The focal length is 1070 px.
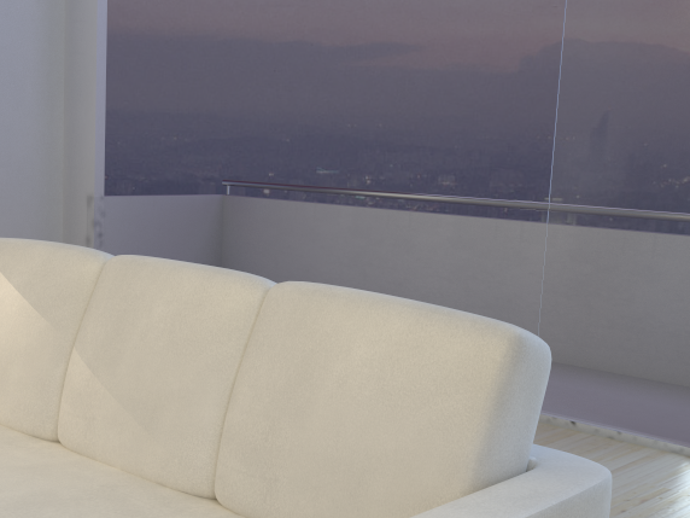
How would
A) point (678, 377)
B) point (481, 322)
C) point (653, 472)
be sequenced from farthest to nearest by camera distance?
point (678, 377), point (653, 472), point (481, 322)

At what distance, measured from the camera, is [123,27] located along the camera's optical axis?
9.81m

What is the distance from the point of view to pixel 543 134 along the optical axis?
998 centimetres

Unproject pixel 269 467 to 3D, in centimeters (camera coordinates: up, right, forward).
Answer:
(-42, -15, 215)

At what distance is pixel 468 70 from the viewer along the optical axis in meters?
9.91

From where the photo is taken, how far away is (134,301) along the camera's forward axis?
254 cm

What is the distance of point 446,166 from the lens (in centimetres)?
999

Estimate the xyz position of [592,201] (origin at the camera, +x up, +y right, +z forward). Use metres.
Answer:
(0.23, 1.01, 4.55)

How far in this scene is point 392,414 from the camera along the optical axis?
6.61 feet

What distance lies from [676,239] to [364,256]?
2.64 metres

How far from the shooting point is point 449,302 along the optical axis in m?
6.33

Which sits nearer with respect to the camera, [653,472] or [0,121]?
[653,472]

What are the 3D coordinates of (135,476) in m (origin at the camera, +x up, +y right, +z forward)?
(-0.50, -0.48, 2.41)

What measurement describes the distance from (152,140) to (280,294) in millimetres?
7878

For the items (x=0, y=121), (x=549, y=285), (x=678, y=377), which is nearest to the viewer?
(x=678, y=377)

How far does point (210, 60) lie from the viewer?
32.3ft

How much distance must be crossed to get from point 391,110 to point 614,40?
553 cm

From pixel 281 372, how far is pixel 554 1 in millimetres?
8283

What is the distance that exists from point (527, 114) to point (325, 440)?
8.22 m

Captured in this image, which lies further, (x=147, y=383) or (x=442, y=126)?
(x=442, y=126)

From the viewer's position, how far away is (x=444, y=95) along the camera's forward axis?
9.92 meters

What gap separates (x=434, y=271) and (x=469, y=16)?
417 centimetres

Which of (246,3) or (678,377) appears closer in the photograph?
(678,377)
